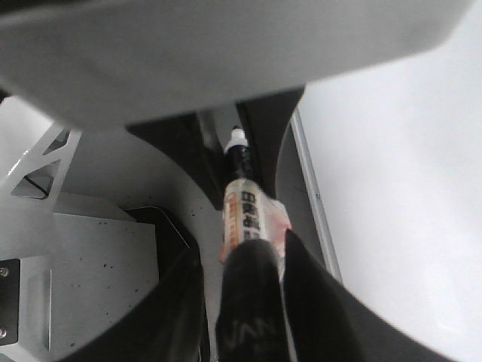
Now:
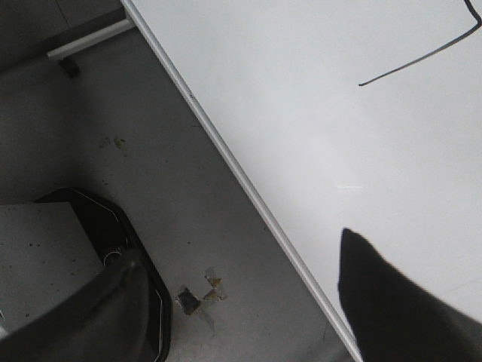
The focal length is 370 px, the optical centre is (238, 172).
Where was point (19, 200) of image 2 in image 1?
[114, 201]
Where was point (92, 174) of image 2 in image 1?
[184, 201]
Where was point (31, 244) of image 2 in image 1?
[105, 265]
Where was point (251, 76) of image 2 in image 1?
[402, 209]
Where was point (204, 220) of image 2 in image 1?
hidden
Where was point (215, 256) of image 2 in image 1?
hidden
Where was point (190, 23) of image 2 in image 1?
[348, 122]
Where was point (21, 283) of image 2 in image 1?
[80, 307]
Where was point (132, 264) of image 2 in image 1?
on the gripper
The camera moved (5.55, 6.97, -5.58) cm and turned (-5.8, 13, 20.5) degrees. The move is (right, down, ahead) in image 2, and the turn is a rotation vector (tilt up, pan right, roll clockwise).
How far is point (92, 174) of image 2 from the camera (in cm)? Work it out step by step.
In image 1: (184, 201)
Lens distortion: small
With the camera's turn undone = (184, 201) rotated by (5.8, -13, -20.5) degrees = (104, 198)
Disparity in y = 198 − 174 = 24 px
Pixels from centre = 198 − 172 = 26 px
Depth = (focal length × move down − pixels from centre × move ahead) / disparity = (370 × 6.97 − 26 × (-5.58)) / 24 = (2578.9 − (-145.08)) / 24 = 2723.98 / 24 = 113.5 cm
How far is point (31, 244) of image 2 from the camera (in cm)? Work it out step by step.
In image 1: (105, 265)
Lens distortion: small
With the camera's turn undone = (105, 265) rotated by (5.8, -13, -20.5) degrees = (47, 293)
Disparity in y = 293 − 244 = 49 px
Pixels from centre = 293 − 172 = 121 px
Depth = (focal length × move down − pixels from centre × move ahead) / disparity = (370 × 6.97 − 121 × (-5.58)) / 49 = (2578.9 − (-675.18)) / 49 = 3254.08 / 49 = 66.4 cm
